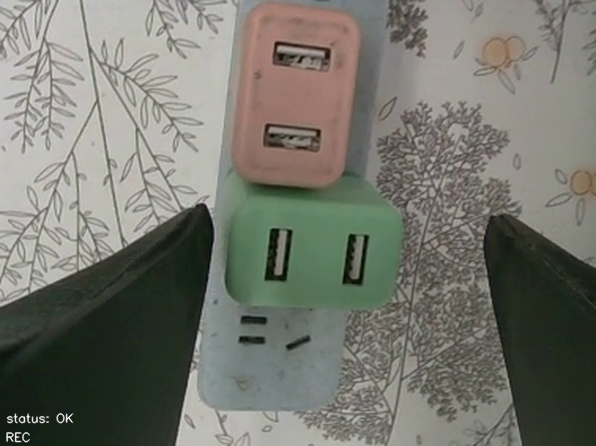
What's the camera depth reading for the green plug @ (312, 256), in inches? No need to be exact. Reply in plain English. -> The depth is 6 in.
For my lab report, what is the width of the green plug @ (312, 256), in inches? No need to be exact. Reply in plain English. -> About 1 in, judging by the image.
